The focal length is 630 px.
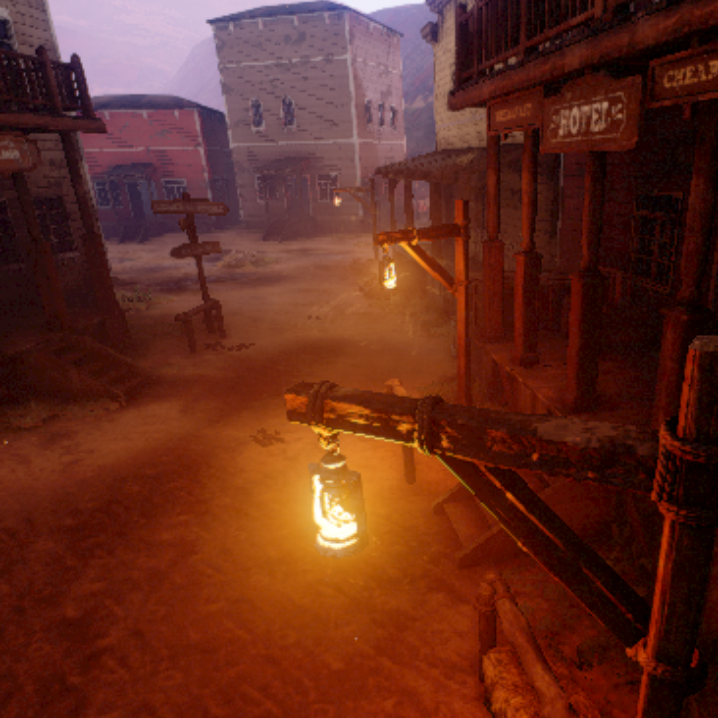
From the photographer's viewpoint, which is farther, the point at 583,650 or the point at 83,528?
the point at 83,528

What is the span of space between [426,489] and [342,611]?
99.9 inches

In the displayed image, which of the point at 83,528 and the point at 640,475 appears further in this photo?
the point at 83,528

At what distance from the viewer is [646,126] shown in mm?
10477

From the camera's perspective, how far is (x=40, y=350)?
1302 centimetres

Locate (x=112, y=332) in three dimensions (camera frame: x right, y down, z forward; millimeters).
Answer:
(-5405, -455, 15333)

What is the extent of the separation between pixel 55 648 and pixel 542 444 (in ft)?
18.2

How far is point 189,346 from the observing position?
1544 centimetres

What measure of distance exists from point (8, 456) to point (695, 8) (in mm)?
10340

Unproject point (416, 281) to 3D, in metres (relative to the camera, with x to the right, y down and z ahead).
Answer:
(1.99, -2.38, 20.72)

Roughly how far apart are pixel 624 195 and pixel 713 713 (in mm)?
9368

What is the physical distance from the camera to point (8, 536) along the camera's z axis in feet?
25.7

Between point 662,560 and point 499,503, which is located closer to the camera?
point 662,560

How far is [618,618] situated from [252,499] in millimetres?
6550

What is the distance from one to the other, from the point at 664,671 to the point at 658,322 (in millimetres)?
9087

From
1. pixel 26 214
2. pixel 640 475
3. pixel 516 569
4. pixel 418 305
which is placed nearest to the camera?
pixel 640 475

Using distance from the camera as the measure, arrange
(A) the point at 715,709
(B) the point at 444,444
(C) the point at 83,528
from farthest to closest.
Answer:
(C) the point at 83,528 > (A) the point at 715,709 > (B) the point at 444,444

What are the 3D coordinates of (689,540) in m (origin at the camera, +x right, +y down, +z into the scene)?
(1.03, 0.56, 1.77)

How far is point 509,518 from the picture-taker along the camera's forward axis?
7.50ft

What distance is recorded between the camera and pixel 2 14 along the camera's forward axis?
55.8 feet

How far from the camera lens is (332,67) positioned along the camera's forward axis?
36987mm

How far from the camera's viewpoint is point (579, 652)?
4.82 m

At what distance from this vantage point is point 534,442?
2005 millimetres
